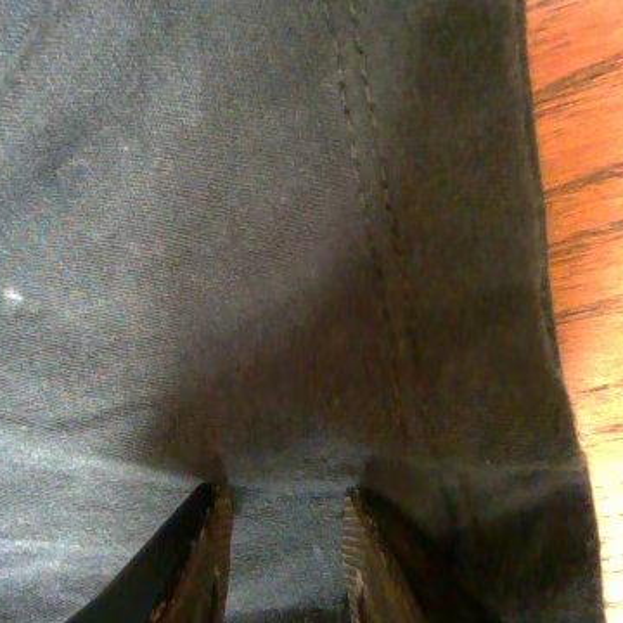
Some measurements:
What's the left-right and up-down distance between where the gripper is pointing and the fabric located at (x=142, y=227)?
1) 2.1 centimetres to the left and 4.7 centimetres down
2) 2.1 centimetres to the left and 4.7 centimetres up
3) 2.1 centimetres to the right and 4.7 centimetres up
4) 2.1 centimetres to the right and 4.7 centimetres down
Answer: 2) 2.1 centimetres to the left and 4.7 centimetres up
The fabric: how far in front of the fingers, along the direction the hand points?
1) 1.9 centimetres
2) 0.9 centimetres
3) 4.0 centimetres
Answer: 2) 0.9 centimetres
